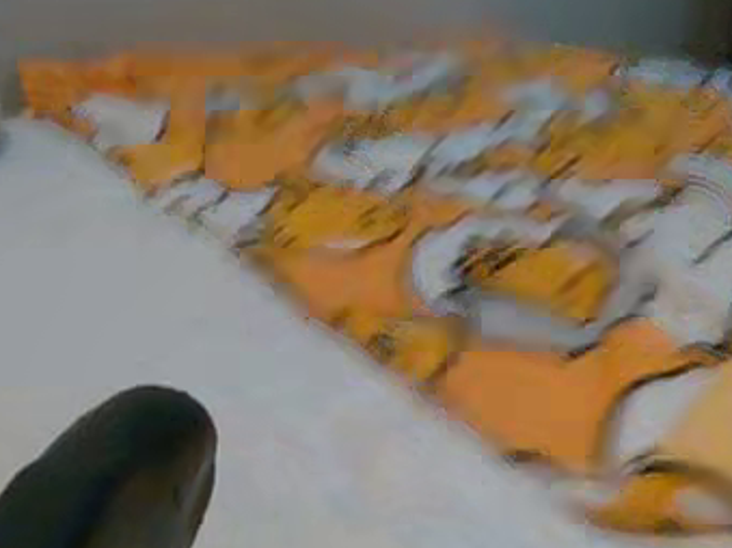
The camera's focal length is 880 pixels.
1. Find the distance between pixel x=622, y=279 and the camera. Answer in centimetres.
59.7 centimetres
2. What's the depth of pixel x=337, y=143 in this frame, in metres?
0.905 metres
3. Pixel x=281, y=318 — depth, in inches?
23.6 inches
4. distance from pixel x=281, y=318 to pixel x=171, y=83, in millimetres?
558 millimetres
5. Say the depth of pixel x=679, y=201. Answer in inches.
28.7 inches
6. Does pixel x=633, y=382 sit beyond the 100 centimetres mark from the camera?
Nope
